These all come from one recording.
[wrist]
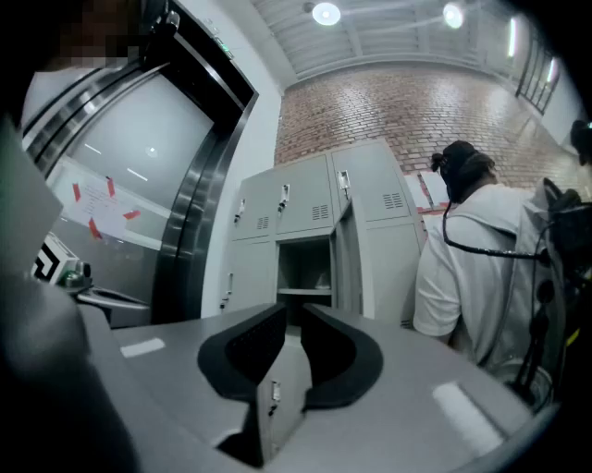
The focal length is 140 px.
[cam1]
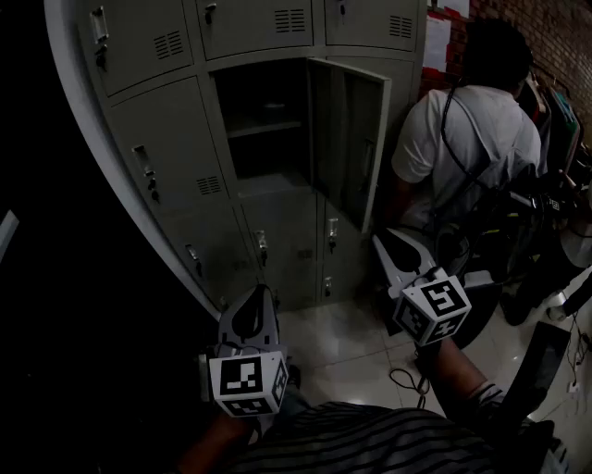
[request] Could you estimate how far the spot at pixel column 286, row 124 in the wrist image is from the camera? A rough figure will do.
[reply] approximately 1.68 metres
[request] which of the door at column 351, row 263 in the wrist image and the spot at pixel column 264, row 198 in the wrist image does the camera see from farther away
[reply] the spot at pixel column 264, row 198 in the wrist image
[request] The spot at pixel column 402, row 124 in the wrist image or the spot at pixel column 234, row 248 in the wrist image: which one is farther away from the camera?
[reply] the spot at pixel column 402, row 124 in the wrist image
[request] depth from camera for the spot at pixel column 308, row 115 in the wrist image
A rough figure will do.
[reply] approximately 1.59 metres
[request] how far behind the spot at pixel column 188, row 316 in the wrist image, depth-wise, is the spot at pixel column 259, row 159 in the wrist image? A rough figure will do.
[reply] approximately 0.73 metres
